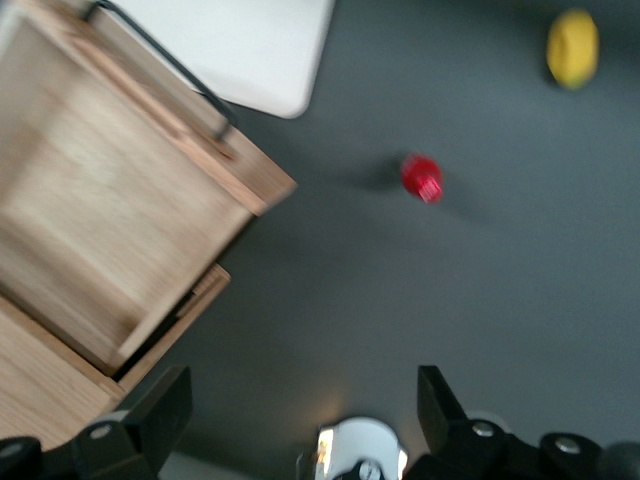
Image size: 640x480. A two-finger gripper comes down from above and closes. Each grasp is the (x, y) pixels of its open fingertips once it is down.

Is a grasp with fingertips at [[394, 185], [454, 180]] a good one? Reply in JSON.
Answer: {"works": true}

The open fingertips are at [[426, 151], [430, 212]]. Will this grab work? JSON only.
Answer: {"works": true}

